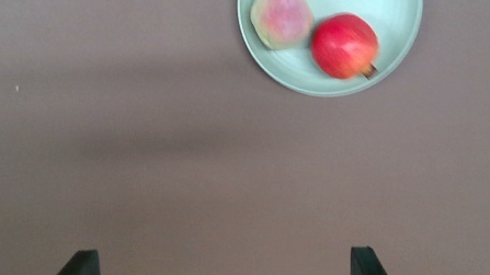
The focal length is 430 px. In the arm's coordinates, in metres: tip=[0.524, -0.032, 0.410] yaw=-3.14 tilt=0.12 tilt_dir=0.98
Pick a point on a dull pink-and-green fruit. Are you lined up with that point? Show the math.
Dull pink-and-green fruit: at (281, 15)
Where the gripper would land: (262, 79)
Offset right in the image: about 0.024 m
Offset up in the image: about 0.084 m
Image right, in the arm's axes = (cos(yaw), sin(yaw)) = (cos(-3.14), sin(-3.14)) = (-1.000, -0.002)
Image up, in the arm's axes = (-sin(yaw), cos(yaw)) = (0.002, -1.000)
Move = offset right * image right + offset up * image up = 0.024 * (-1.000, -0.002) + 0.084 * (0.002, -1.000) = (-0.024, -0.084) m
New position = tip + move = (0.524, -0.032) + (-0.024, -0.084) = (0.500, -0.116) m
Distance to move = sqrt((-0.024)^2 + (-0.084)^2) = 0.087 m
Lined up (within 0.02 m)? 0.087 >= 0.02, so no
